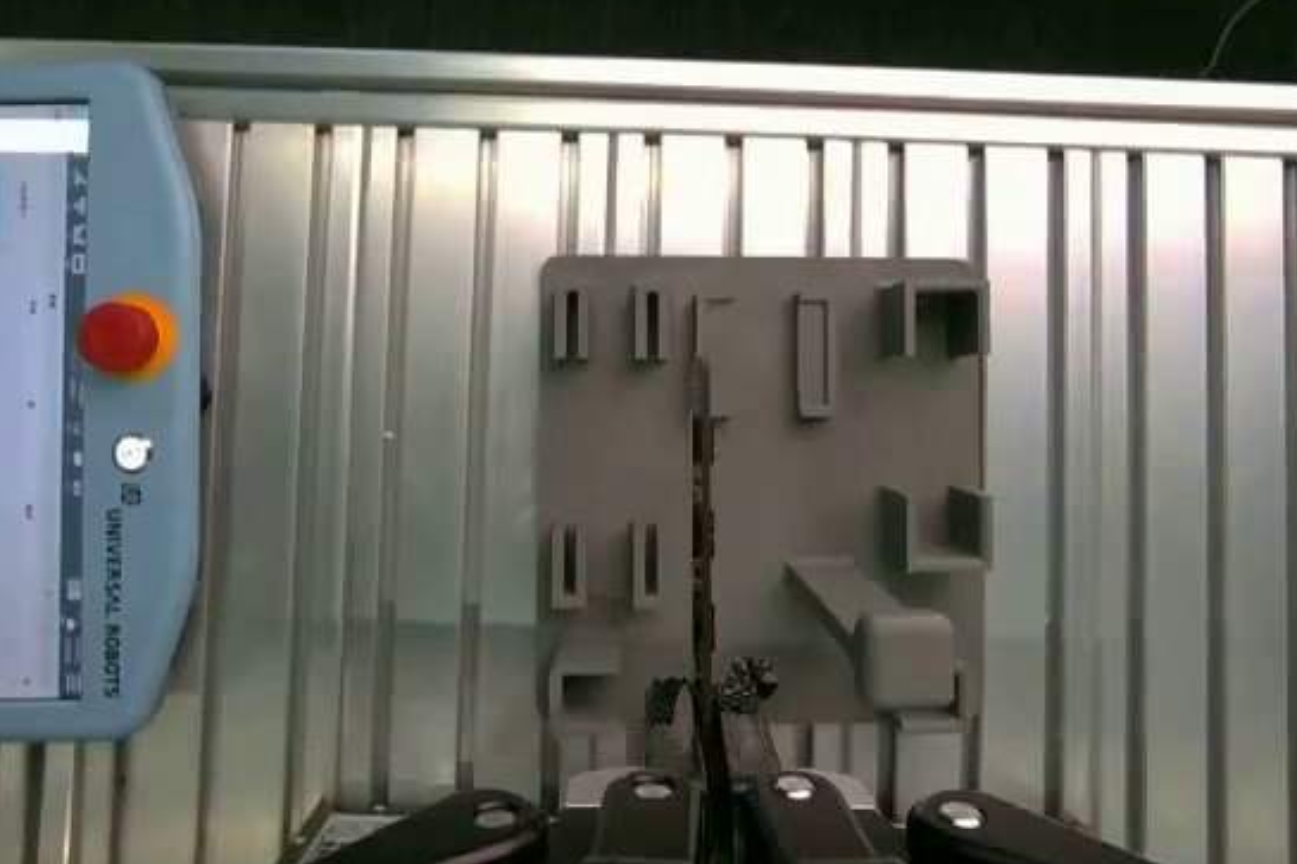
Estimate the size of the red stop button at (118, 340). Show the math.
True size ≈ 2.9 cm
Edges: (118, 301), (118, 372)
Size in pixels = 372 - 301 = 71 px
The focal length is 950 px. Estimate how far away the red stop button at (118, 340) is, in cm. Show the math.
Distance = focal length × true size / size in pixels = 950 × 2.9 / 71 = 38.8 cm
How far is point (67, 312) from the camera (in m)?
0.406
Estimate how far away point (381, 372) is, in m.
0.445
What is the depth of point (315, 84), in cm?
45.5
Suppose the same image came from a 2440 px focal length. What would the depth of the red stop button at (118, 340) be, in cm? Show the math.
Distance = focal length × true size / size in pixels = 2440 × 2.9 / 71 = 99.7 cm
